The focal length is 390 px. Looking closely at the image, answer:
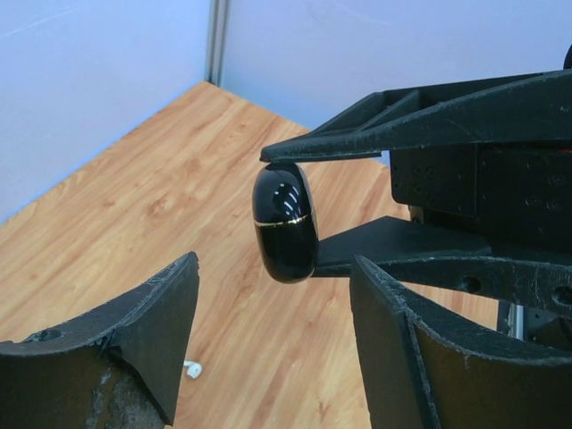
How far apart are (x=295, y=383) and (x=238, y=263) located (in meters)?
0.188

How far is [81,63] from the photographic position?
535 mm

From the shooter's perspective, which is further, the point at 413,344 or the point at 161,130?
the point at 161,130

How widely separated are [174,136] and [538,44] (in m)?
0.632

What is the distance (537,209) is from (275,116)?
2.369 feet

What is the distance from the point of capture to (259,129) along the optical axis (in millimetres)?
795

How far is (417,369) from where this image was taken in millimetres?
78

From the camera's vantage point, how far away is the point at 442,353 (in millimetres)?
68

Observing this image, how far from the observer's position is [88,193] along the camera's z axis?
593mm

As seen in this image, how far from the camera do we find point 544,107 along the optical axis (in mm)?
130

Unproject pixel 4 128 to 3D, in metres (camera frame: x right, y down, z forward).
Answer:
(-0.350, -0.107, 0.467)

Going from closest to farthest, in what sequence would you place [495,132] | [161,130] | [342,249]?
[495,132] → [342,249] → [161,130]

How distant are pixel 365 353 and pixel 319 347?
0.421 meters

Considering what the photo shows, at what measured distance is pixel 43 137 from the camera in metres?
0.529

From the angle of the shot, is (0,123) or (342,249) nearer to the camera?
(342,249)

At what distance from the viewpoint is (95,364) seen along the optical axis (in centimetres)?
6.2

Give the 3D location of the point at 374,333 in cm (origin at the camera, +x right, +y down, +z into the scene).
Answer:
(2.5, 3.4, 11.1)

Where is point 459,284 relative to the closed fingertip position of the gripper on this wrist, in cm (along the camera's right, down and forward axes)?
(7.7, 1.0, 1.2)

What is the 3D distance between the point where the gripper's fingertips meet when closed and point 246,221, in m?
0.484

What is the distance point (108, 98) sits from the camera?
617 mm

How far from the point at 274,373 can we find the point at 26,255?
0.365 m

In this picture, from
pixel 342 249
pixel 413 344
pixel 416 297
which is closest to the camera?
pixel 413 344

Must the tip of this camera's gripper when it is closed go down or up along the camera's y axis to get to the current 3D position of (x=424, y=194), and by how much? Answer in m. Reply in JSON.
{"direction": "up", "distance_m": 0.029}

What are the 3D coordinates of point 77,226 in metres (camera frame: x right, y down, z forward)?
(-0.303, 0.018, 0.551)

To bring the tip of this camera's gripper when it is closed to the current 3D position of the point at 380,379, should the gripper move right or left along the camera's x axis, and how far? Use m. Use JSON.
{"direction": "right", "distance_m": 0.030}

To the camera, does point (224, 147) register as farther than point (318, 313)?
Yes

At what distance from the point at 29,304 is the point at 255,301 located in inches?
11.16
